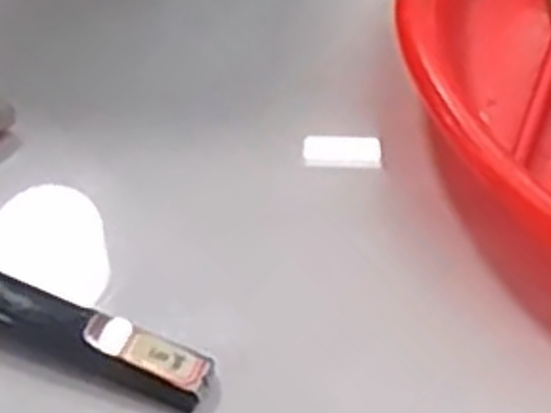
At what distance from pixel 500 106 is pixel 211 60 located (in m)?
0.10

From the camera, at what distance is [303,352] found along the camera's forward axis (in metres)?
0.32

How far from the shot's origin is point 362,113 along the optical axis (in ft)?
1.24

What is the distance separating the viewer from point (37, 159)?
360mm

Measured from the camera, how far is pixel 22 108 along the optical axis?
36.4cm

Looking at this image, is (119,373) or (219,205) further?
(219,205)

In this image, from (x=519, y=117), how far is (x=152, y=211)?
0.388ft

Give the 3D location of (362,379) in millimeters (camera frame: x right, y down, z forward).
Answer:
(24, 47, 320)

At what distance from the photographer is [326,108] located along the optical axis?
14.85 inches

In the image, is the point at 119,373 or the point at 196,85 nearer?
the point at 119,373

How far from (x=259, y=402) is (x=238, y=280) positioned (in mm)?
40

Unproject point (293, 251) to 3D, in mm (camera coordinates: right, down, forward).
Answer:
(5, 13, 344)

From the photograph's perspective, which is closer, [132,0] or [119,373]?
[119,373]

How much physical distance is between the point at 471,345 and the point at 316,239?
5.5cm

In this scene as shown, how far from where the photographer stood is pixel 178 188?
355 mm

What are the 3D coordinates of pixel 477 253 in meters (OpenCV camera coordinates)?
(0.059, 0.014, 0.341)

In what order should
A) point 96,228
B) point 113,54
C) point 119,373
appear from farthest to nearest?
point 113,54, point 96,228, point 119,373

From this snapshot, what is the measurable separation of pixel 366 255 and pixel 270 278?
1.16 inches

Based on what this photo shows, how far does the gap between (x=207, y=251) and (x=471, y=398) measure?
8.6 cm

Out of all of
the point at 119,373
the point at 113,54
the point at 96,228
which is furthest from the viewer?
the point at 113,54

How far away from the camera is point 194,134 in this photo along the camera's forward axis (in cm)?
36.8

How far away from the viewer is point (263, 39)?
396 mm

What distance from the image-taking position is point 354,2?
1.349 ft
